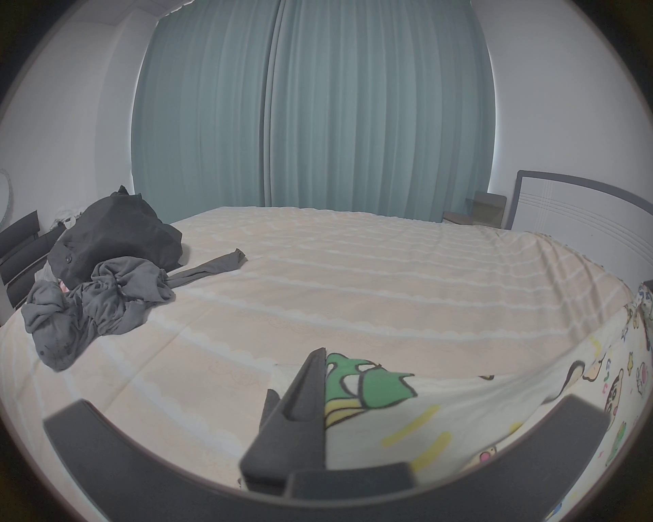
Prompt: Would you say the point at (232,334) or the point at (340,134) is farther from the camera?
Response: point at (340,134)

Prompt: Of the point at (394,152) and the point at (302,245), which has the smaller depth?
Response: point at (302,245)

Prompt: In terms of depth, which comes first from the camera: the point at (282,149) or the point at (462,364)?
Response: point at (462,364)

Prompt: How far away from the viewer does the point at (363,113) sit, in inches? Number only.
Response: 37.3

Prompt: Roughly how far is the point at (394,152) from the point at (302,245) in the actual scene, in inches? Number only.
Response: 42.4

